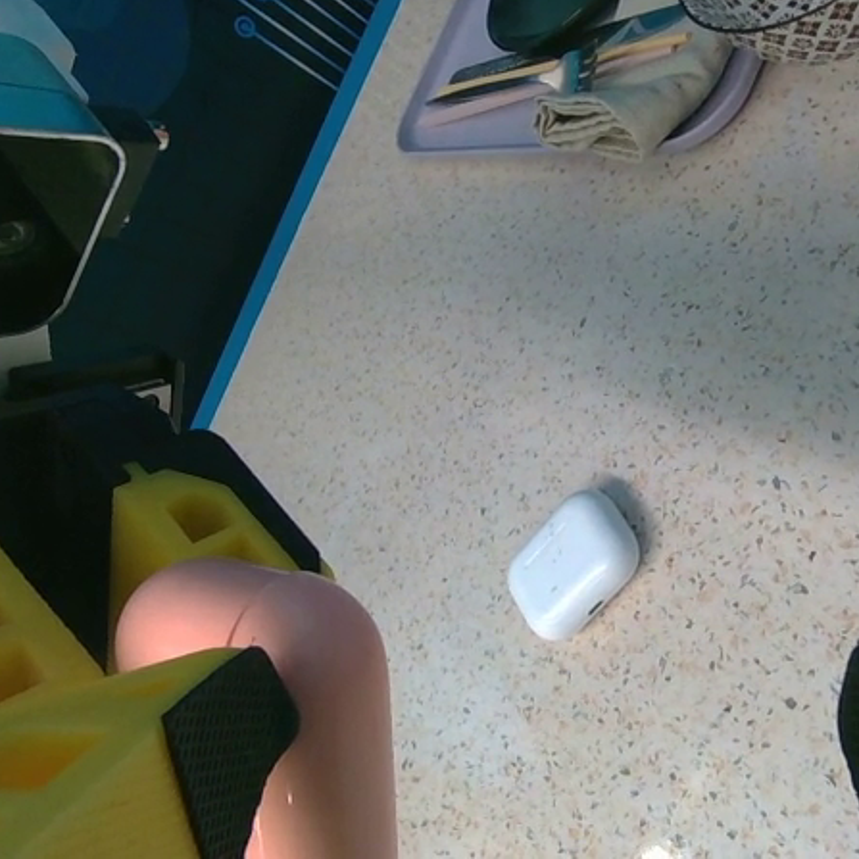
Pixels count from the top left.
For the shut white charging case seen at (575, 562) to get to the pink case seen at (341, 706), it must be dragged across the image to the left.
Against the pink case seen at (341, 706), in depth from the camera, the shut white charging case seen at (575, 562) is farther.
